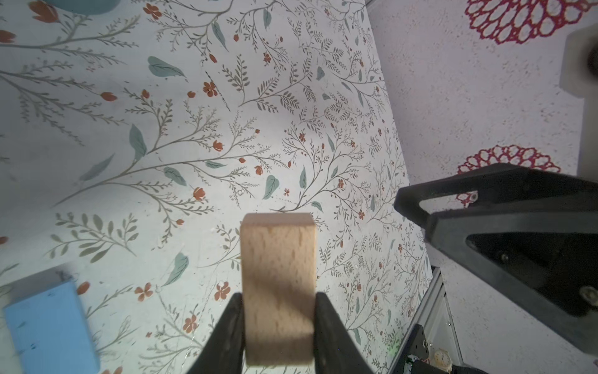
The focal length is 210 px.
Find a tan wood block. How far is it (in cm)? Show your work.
Location: (277, 235)
Edges: (242, 289), (315, 289)
Size in the image = 315 - 242 = 73 px
True size ~ 2.8 cm
Depth = focal length * true size / size in the image = 210 * 2.8 / 73 = 8.1 cm
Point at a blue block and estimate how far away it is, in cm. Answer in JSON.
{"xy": [46, 321], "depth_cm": 12.9}
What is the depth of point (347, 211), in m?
0.36
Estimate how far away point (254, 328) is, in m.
0.08
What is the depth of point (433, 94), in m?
0.53
